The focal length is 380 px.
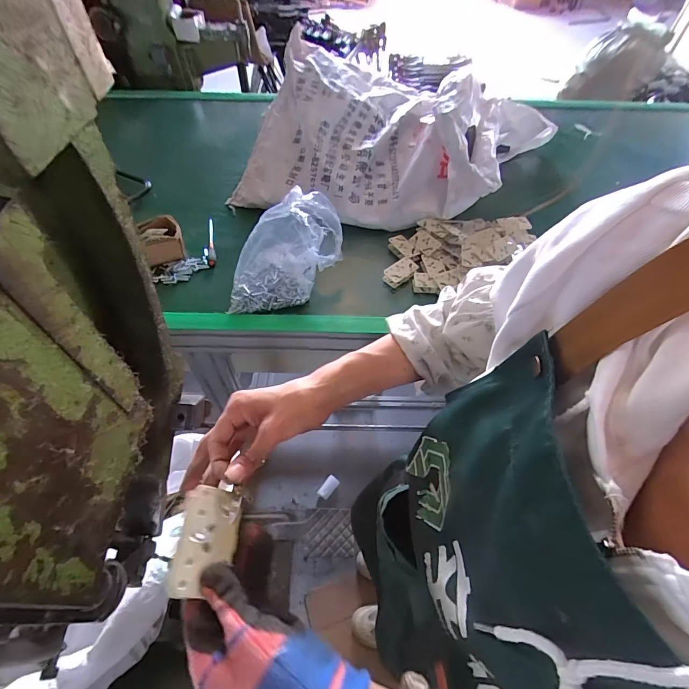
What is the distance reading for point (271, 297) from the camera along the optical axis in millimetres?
771

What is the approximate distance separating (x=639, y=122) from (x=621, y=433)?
1789 millimetres

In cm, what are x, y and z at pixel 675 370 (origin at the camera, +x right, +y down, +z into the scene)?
(15.1, 1.2, 17.3)

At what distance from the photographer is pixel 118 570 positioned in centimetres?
19.6

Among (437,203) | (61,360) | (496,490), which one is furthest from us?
(437,203)

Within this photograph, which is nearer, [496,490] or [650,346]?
[650,346]

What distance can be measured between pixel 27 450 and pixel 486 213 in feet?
4.386

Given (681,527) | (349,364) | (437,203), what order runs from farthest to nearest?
(437,203), (349,364), (681,527)

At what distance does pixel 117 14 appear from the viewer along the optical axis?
4.832ft

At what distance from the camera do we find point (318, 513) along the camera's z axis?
46.07 inches

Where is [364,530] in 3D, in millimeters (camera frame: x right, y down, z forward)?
(39, 357, 727)

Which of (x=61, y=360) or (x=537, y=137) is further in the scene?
(x=537, y=137)

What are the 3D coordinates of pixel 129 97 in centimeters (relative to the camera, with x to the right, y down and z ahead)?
(-80.8, -92.7, 141.8)

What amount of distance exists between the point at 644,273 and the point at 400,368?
252mm

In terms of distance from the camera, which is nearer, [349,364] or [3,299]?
[3,299]

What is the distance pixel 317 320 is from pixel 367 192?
1.253ft

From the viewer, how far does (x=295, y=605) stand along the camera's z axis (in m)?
1.156

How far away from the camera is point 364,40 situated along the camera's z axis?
219.7 centimetres

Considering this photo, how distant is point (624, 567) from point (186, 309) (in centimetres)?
76.9

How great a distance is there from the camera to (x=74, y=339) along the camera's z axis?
0.495 ft

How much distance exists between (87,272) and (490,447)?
0.861 ft

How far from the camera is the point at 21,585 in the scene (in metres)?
0.125

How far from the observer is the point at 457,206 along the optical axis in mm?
910
